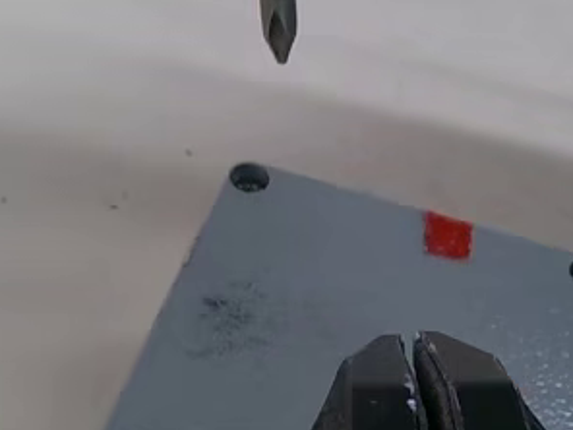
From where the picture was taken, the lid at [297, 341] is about 0.122 meters away.
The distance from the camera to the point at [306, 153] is 0.229 meters.
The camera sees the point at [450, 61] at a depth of 0.270 meters.
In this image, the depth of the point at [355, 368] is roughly 0.082 meters.
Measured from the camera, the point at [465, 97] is 0.258 meters away.
